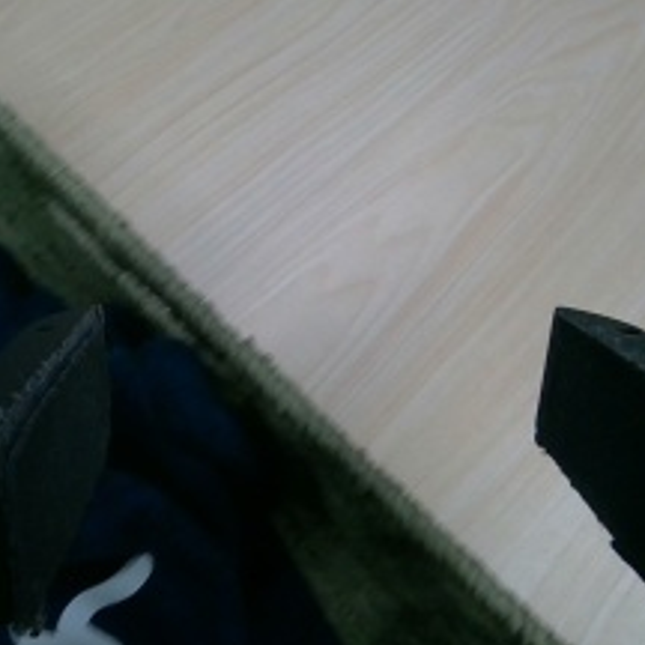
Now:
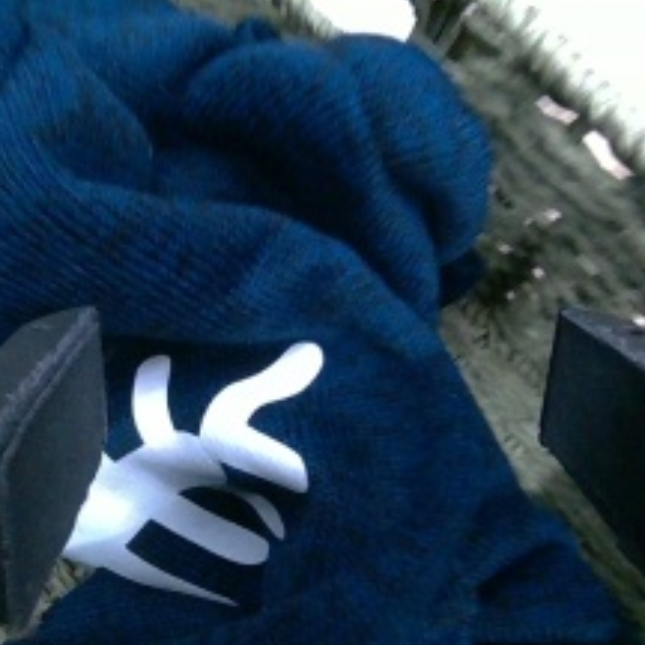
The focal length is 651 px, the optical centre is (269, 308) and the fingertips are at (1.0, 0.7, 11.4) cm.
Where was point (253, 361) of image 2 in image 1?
[101, 573]
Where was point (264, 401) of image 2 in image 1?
[103, 604]
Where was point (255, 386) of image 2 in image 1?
[101, 590]
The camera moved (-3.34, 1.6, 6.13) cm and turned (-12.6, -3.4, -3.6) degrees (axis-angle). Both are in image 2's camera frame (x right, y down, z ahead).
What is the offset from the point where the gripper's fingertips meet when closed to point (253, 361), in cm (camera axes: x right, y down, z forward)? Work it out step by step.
In image 1: (101, 573)
Lens distortion: small
With the camera's turn undone = (101, 573) rotated by (12.6, 3.4, 3.6) degrees = (140, 406)
Parallax in x = 140 − 253 = -113 px
Pixels from centre = 140 − 269 = -129 px
Depth = (focal length × move right − pixels from centre × move ahead) / parallax = (651 × (-3.34) − (-129) × 6.13) / (-113) = (-2174.34 − (-790.77)) / (-113) = -1383.57 / (-113) = 12.2 cm
Right of the camera = (x − centre x) × depth / focal length = (253 − 269) × 12.2 / 651 = -0.3 cm
Down from the camera = (y − centre y) × depth / focal length = (361 − 308) × 12.2 / 651 = 1.0 cm
Offset = (right, down, depth) − fingertips = (-0.3, 1.0, 12.2) − (1.0, 0.7, 11.4) = (-1.3, 0.3, 0.8) cm
Between the fingers? maybe
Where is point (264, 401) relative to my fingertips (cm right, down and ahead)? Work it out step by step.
In image 1: (103, 604)
Lens distortion: small
With the camera's turn undone = (103, 604) rotated by (12.6, 3.4, 3.6) degrees = (141, 433)
Parallax in x = 141 − 264 = -123 px
Pixels from centre = 141 − 269 = -128 px
Depth = (focal length × move right − pixels from centre × move ahead) / parallax = (651 × (-3.34) − (-128) × 6.13) / (-123) = (-2174.34 − (-784.64)) / (-123) = -1389.7 / (-123) = 11.3 cm
Right of the camera = (x − centre x) × depth / focal length = (264 − 269) × 11.3 / 651 = -0.1 cm
Down from the camera = (y − centre y) × depth / focal length = (401 − 308) × 11.3 / 651 = 1.6 cm
Offset = (right, down, depth) − fingertips = (-0.1, 1.6, 11.3) − (1.0, 0.7, 11.4) = (-1.1, 0.9, -0.1) cm
Between the fingers? yes
